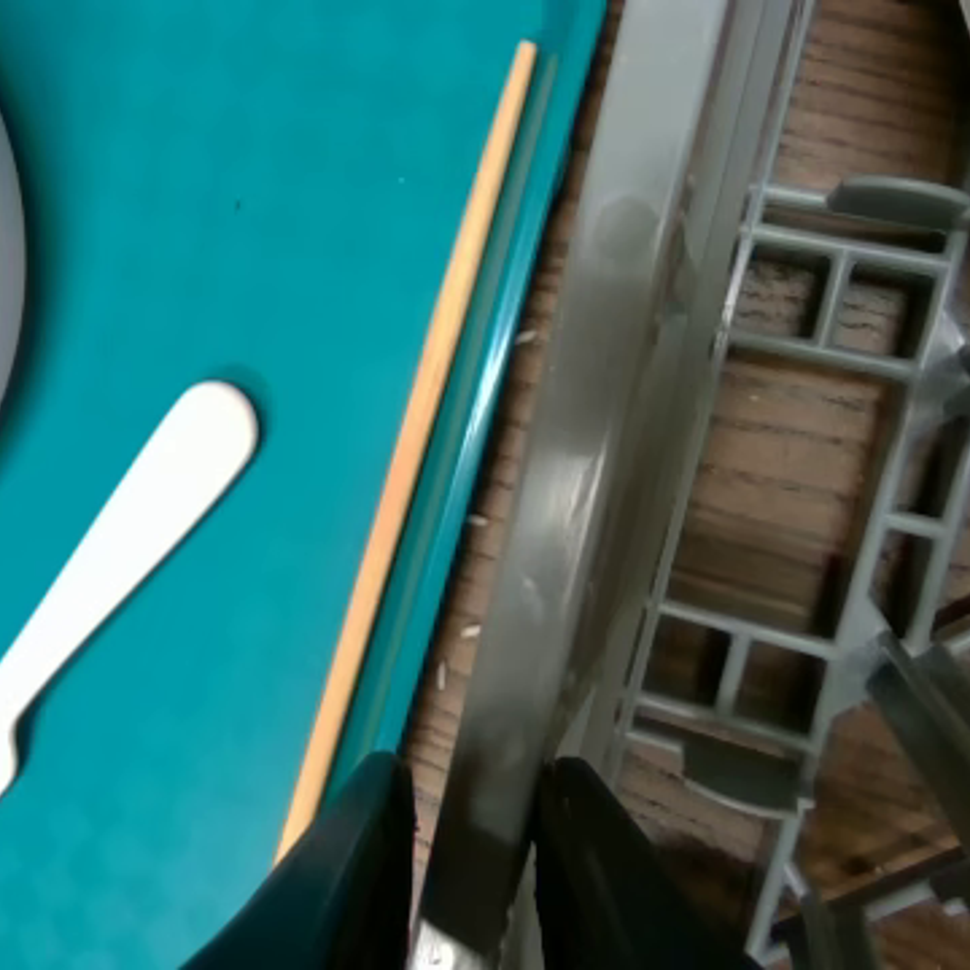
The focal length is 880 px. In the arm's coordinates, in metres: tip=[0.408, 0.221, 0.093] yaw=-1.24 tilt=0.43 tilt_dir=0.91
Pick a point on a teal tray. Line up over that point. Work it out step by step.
Teal tray: pixel (246, 136)
Going straight down, the gripper lands at: (466, 802)
Gap right in the image ≈ -0.078 m
Gap up in the image ≈ 0.106 m
Image right, in the arm's axes = (cos(yaw), sin(yaw)) = (cos(-1.24), sin(-1.24)) = (0.325, -0.946)
Image up, in the arm's axes = (-sin(yaw), cos(yaw)) = (0.946, 0.325)
Move = gap right · image right + gap up · image up = -0.078 · (0.325, -0.946) + 0.106 · (0.946, 0.325) = (0.075, 0.108) m
Goal = tip + move = (0.408, 0.221) + (0.075, 0.108) = (0.483, 0.329) m
Distance to move = √(0.075² + 0.108²) = 0.131 m
Already lined up (within 0.02 m)? 0.131 ≥ 0.02, so no
